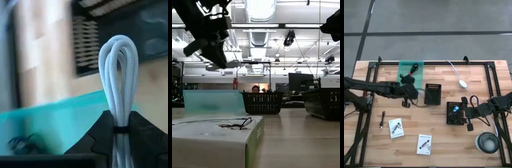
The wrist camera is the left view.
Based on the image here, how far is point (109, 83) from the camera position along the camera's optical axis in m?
0.101

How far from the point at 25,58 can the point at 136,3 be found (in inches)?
9.88

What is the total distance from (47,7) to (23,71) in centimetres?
13.8

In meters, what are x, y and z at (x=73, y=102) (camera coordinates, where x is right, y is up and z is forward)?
(-0.016, -0.031, 0.292)

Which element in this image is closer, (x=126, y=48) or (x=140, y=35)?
(x=126, y=48)

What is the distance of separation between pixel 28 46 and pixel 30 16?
6.4cm

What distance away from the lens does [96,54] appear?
0.262 m

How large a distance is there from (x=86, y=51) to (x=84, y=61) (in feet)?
0.062

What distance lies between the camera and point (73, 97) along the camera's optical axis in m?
0.294

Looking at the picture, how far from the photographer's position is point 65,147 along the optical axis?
297mm

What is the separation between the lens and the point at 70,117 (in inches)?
11.59

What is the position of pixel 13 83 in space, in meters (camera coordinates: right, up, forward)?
(-0.148, 0.000, 0.391)

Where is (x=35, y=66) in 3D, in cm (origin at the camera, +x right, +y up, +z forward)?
(-9.4, 3.3, 36.1)

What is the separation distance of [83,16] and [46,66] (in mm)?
128

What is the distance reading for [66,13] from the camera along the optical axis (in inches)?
12.61

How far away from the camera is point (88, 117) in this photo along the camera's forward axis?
0.896 feet

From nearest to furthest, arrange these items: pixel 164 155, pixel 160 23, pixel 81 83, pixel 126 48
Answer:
pixel 164 155, pixel 126 48, pixel 160 23, pixel 81 83

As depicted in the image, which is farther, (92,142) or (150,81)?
(150,81)

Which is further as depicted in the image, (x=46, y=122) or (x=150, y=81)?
(x=46, y=122)

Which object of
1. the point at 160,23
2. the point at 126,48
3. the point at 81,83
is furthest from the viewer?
the point at 81,83

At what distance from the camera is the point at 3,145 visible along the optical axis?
0.323 m

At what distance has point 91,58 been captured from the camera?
0.832ft

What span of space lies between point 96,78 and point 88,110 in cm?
5.1
